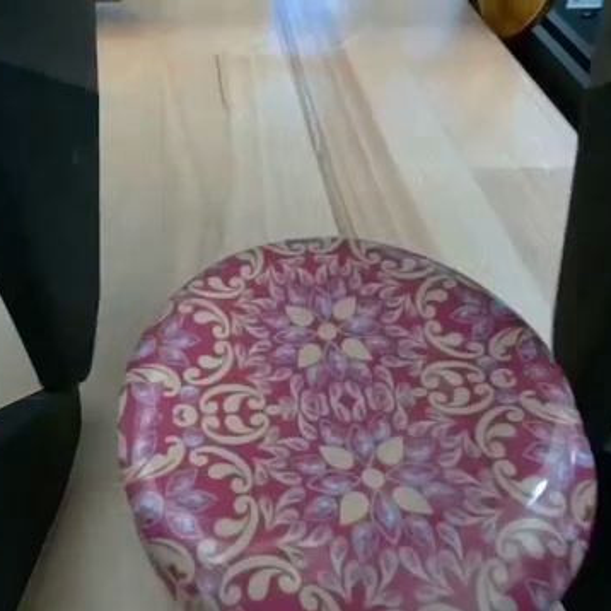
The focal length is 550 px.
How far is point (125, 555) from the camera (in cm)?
9.6
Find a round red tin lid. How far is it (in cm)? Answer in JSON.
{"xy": [359, 427], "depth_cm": 7.3}
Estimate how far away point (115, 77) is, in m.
0.196
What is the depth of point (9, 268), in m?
0.080
